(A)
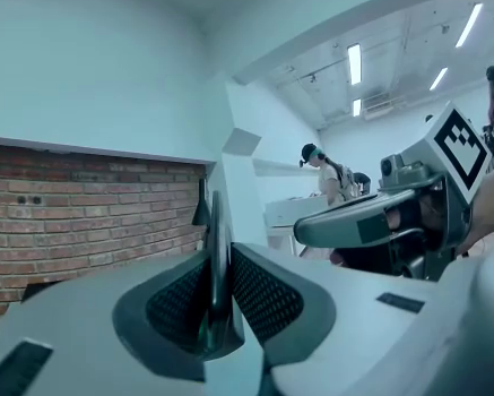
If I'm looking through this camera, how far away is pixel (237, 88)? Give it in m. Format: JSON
{"answer_m": 1.18}

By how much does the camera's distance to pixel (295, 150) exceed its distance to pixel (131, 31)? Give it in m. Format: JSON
{"answer_m": 2.34}

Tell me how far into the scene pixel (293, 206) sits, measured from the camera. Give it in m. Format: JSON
{"answer_m": 1.62}

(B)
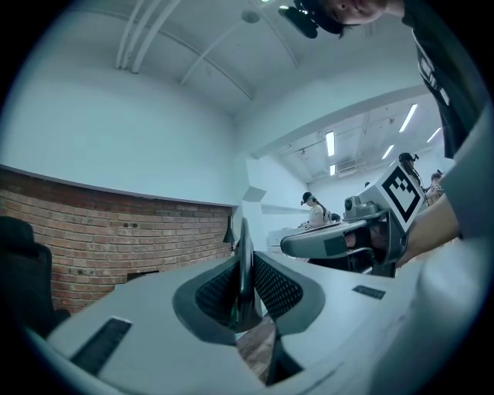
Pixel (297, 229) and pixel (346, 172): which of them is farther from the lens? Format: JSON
{"answer": "pixel (346, 172)"}

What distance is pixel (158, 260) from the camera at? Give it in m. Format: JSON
{"answer_m": 0.70}

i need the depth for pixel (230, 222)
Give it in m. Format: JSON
{"answer_m": 1.11}

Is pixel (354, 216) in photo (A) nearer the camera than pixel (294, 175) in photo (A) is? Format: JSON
{"answer": true}

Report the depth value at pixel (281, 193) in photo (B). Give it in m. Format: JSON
{"answer_m": 2.68}

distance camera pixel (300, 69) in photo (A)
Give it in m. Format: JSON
{"answer_m": 2.37}

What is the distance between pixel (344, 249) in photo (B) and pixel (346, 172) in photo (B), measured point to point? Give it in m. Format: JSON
{"answer_m": 6.51}

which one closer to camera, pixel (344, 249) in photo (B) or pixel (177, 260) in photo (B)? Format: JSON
{"answer": "pixel (344, 249) in photo (B)"}

